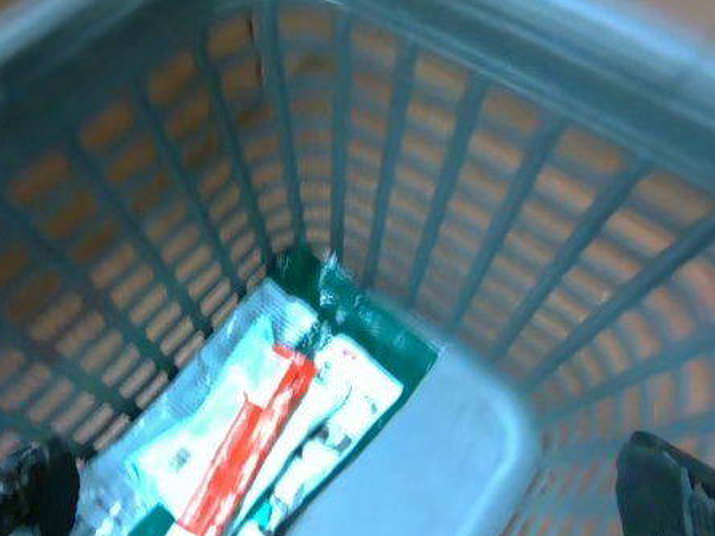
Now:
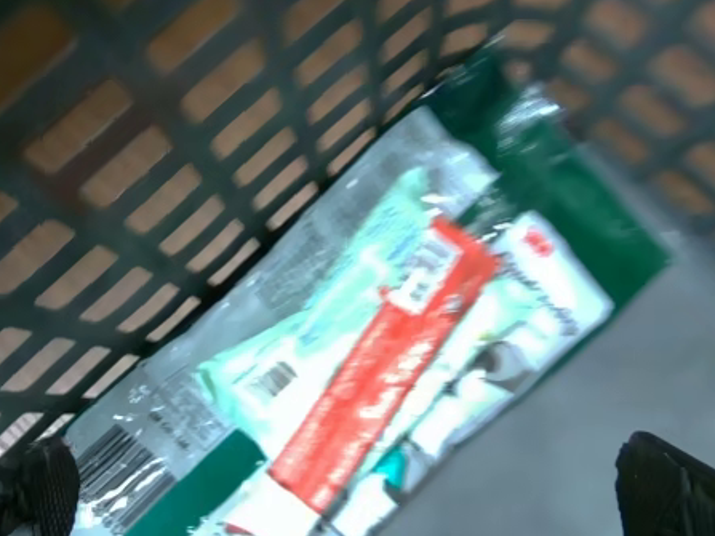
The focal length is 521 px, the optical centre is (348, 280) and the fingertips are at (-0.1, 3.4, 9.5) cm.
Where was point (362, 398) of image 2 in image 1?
[234, 464]
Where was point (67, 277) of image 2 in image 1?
[45, 398]
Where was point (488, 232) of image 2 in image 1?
[313, 350]
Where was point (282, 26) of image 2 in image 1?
[161, 253]
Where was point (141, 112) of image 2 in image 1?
[86, 304]
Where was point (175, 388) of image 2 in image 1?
[113, 479]
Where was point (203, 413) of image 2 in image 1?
[132, 496]
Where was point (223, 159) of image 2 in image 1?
[135, 323]
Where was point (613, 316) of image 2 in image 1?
[405, 396]
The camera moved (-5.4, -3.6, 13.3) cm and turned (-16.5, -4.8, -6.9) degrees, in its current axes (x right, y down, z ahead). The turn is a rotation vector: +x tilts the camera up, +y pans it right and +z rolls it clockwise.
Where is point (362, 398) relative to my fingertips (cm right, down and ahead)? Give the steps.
In image 1: (234, 464)
Lens distortion: small
Without the rotation = (234, 464) rotated by (16.5, 4.8, 6.9) degrees = (273, 294)
Disparity in y = 294 - 398 = -104 px
Pixels from centre = 294 - 280 = 14 px
Depth = (focal length × move down - pixels from centre × move ahead) / disparity = (521 × (-3.6) - 14 × 13.3) / (-104) = (-1875.6 - 186.2) / (-104) = -2061.8 / (-104) = 19.8 cm
Right of the camera = (x - centre x) × depth / focal length = (362 - 348) × 19.8 / 521 = 0.5 cm
Down from the camera = (y - centre y) × depth / focal length = (398 - 280) × 19.8 / 521 = 4.5 cm
From the fingertips = (right, down, depth) - fingertips = (0.5, 4.5, 19.8) - (-0.1, 3.4, 9.5) = (0.6, 1.1, 10.3) cm
Is that point where the fingertips would close? no
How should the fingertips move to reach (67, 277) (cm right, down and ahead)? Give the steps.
In image 1: (45, 398)
Lens distortion: small
Without the rotation = (45, 398) rotated by (16.5, 4.8, 6.9) degrees = (102, 212)
Disparity in y = 212 - 277 = -65 px
Pixels from centre = 212 - 280 = -68 px
Depth = (focal length × move down - pixels from centre × move ahead) / disparity = (521 × (-3.6) - (-68) × 13.3) / (-65) = (-1875.6 - (-904.4)) / (-65) = -971.2 / (-65) = 14.9 cm
Right of the camera = (x - centre x) × depth / focal length = (67 - 348) × 14.9 / 521 = -8.0 cm
Down from the camera = (y - centre y) × depth / focal length = (277 - 280) × 14.9 / 521 = -0.1 cm
From the fingertips = (right, down, depth) - fingertips = (-8.0, -0.1, 14.9) - (-0.1, 3.4, 9.5) = (-7.9, -3.5, 5.4) cm
Is that point where the fingertips would close? no
